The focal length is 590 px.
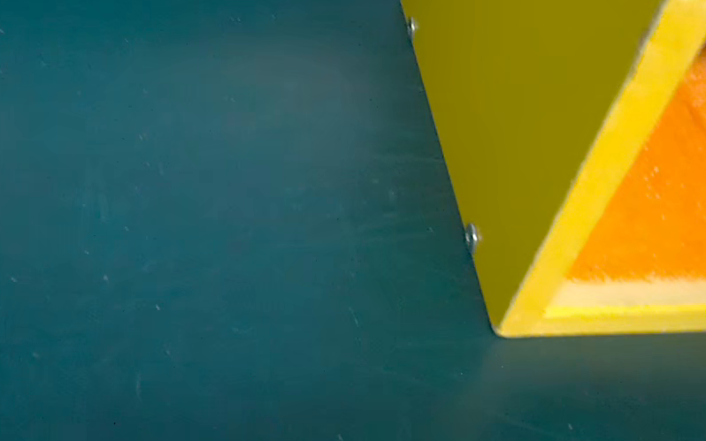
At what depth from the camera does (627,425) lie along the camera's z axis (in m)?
0.198

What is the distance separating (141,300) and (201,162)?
0.067 meters

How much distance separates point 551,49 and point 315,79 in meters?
0.145

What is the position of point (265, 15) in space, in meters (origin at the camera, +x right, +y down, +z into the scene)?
(-0.049, -0.103, 0.317)

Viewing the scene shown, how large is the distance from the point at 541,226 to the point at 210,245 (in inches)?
4.62

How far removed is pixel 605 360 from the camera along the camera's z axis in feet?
0.691

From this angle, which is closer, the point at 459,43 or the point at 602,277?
the point at 602,277

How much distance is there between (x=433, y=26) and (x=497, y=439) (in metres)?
0.161

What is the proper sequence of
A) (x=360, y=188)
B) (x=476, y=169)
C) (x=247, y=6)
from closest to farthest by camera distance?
1. (x=476, y=169)
2. (x=360, y=188)
3. (x=247, y=6)

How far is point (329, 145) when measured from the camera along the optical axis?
26.0 cm

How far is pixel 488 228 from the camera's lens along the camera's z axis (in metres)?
0.211

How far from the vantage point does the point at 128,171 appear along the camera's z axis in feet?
0.792

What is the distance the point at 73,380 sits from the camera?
0.607ft

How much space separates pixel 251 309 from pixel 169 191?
6.3cm

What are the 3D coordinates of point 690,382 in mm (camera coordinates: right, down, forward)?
(106, 48, 210)

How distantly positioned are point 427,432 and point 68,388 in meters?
0.115

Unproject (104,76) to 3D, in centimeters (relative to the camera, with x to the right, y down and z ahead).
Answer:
(-12.4, -6.6, 27.8)

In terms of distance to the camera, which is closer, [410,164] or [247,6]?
[410,164]

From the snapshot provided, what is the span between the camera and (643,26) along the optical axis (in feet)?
0.411

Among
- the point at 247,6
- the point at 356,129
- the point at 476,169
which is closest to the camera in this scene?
the point at 476,169

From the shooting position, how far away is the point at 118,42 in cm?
29.4

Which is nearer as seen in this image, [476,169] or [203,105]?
[476,169]

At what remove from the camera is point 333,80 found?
0.943 ft
